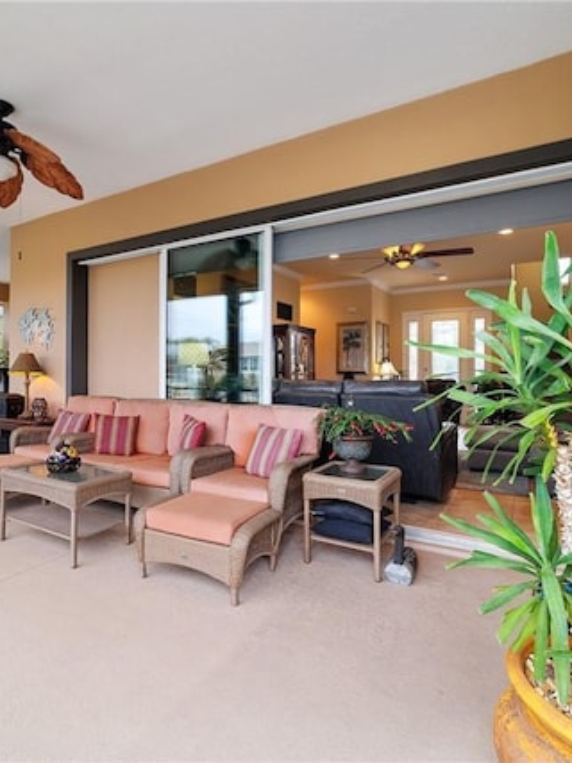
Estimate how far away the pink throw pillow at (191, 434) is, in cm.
370.2
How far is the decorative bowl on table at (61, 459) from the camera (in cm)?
321.9
